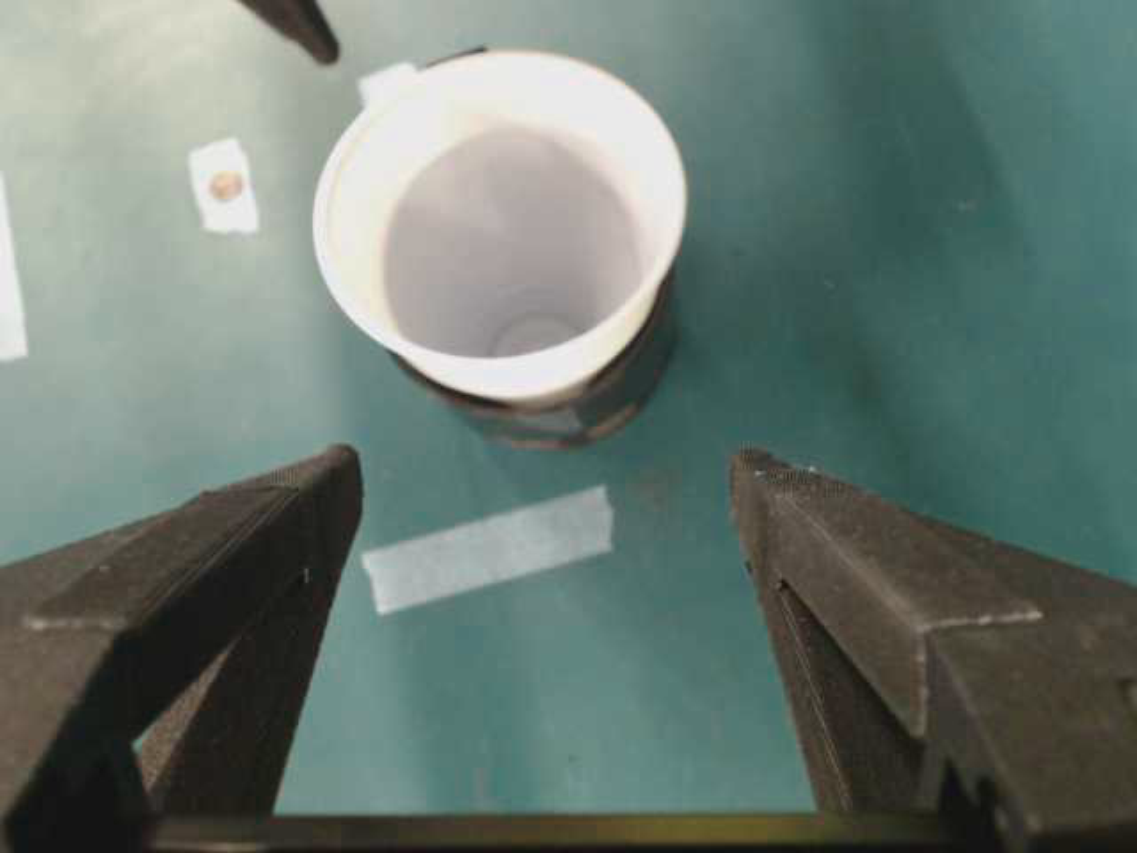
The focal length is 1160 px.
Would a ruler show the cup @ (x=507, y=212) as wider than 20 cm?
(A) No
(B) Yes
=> (A)
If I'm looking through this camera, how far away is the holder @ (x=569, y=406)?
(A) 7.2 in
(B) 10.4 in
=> (B)
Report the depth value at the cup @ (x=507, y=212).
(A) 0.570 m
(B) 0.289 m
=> (B)
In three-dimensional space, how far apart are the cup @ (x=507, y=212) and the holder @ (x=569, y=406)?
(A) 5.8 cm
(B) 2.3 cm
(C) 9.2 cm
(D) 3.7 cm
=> (A)
